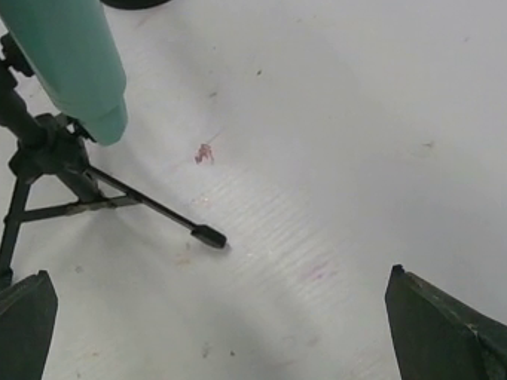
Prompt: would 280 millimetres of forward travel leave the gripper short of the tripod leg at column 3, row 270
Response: No

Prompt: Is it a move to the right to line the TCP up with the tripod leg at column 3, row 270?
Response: No

